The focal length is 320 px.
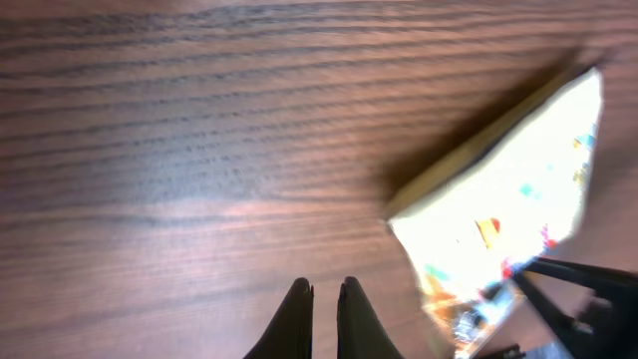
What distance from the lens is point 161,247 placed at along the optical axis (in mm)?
156

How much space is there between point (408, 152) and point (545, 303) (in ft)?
0.593

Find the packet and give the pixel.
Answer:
(518, 199)

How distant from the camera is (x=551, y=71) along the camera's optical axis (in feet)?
0.551

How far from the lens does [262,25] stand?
110mm

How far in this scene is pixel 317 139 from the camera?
14.7 centimetres

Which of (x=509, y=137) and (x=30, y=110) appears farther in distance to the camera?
(x=509, y=137)

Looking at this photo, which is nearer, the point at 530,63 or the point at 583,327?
the point at 530,63

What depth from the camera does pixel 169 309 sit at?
187mm

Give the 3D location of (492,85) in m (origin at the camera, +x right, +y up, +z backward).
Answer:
(0.087, 0.048, -0.161)

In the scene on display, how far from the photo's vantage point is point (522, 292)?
251 mm

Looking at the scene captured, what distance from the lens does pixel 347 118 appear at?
0.476ft

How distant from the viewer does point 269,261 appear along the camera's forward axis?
7.45 inches

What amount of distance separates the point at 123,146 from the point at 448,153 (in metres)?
0.158

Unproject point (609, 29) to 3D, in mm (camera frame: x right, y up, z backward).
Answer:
(147, 77, -163)

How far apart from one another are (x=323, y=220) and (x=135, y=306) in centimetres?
11.4

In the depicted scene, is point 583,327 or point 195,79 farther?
point 583,327

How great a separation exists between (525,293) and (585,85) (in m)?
0.159
